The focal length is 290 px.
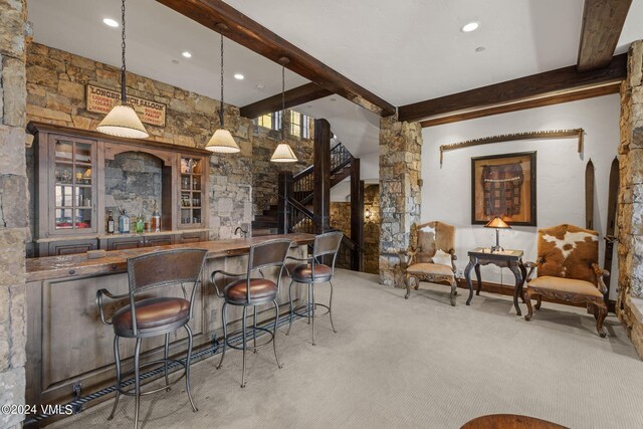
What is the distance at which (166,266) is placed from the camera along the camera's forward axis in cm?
172

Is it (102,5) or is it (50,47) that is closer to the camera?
(102,5)

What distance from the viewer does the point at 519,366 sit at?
7.97ft

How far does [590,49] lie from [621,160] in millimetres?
1307

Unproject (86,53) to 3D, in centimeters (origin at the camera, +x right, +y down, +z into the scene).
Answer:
(-280, -192, 352)

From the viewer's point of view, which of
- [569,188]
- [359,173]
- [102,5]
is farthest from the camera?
[359,173]

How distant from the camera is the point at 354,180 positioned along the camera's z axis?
7191 mm

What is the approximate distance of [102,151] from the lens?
361 cm

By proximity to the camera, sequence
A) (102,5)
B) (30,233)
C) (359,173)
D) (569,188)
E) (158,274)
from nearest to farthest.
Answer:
(158,274) < (102,5) < (30,233) < (569,188) < (359,173)

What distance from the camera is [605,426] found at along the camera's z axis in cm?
176

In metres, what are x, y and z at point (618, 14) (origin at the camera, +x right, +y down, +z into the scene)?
(2.32, -1.56, 2.30)

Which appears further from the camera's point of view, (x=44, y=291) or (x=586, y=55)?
(x=586, y=55)

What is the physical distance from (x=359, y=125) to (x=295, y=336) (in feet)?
14.4

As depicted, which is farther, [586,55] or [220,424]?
[586,55]

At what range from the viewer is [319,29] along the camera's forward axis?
276cm

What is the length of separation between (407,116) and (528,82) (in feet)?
5.31

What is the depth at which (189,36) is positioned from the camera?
10.2 ft

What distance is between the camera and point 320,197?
6.06 m

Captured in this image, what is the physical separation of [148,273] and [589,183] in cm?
495

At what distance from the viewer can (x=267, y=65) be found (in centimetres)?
369

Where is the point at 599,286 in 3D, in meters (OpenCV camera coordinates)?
(2.91, 0.76, 3.09)

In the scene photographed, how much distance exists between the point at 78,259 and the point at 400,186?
4119mm

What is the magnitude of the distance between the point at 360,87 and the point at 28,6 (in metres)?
3.45
